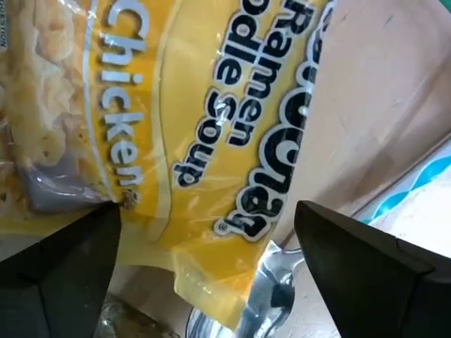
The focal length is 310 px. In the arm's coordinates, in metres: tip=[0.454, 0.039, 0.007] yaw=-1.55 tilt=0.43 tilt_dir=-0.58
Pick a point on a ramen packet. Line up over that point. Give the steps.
Ramen packet: at (130, 104)
Going straight down, the gripper lands at: (216, 219)
Gap right in the picture: about -0.031 m
Gap up in the picture: about 0.036 m
Picture right, in the arm's axes = (cos(yaw), sin(yaw)) = (cos(-1.55), sin(-1.55)) = (0.021, -1.000)
Picture up, in the arm's axes = (-sin(yaw), cos(yaw)) = (1.000, 0.021)
Move = gap right * picture right + gap up * picture up = -0.031 * (0.021, -1.000) + 0.036 * (1.000, 0.021) = (0.035, 0.032) m
New position = tip + move = (0.454, 0.039) + (0.035, 0.032) = (0.489, 0.071) m
Distance to move = sqrt(0.035^2 + 0.032^2) = 0.047 m
Already lined up (within 0.02 m)? 0.047 >= 0.02, so no
